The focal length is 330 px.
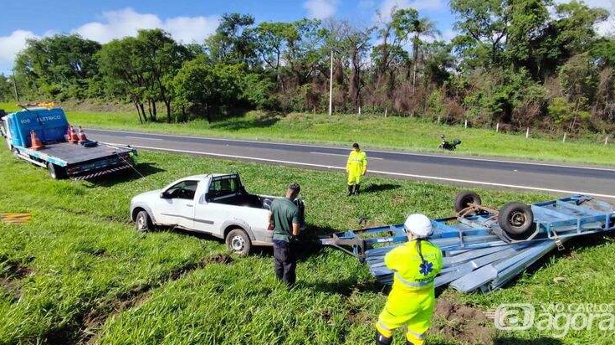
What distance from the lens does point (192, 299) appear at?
438 centimetres

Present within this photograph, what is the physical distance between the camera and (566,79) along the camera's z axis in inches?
1240

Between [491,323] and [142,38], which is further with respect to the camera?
[142,38]

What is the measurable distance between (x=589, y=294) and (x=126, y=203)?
34.6 feet

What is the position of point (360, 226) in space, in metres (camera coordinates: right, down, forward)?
(1.29, 1.32, 8.01)

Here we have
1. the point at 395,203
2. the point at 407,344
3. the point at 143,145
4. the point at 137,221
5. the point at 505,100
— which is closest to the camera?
the point at 407,344

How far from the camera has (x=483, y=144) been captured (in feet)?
80.9

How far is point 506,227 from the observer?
5568 mm

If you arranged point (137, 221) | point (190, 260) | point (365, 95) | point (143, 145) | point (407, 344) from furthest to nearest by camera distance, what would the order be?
point (365, 95) → point (143, 145) → point (137, 221) → point (190, 260) → point (407, 344)

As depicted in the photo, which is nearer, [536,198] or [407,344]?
[407,344]

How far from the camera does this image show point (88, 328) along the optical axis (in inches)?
153

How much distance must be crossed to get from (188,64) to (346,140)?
1934 cm

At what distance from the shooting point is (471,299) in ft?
16.4

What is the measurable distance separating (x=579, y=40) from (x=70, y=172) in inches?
1658

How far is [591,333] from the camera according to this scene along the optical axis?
419 cm

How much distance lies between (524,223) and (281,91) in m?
39.7

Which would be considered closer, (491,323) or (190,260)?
(491,323)

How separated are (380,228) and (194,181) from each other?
408 cm

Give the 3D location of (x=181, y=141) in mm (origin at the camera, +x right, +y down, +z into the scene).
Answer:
(-9012, -2182, 23327)

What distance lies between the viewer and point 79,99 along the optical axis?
57.1 m

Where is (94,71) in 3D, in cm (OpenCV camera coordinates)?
(-4072, -1933, 6259)

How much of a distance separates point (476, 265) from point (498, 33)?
37288 millimetres

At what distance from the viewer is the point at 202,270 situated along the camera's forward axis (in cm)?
532
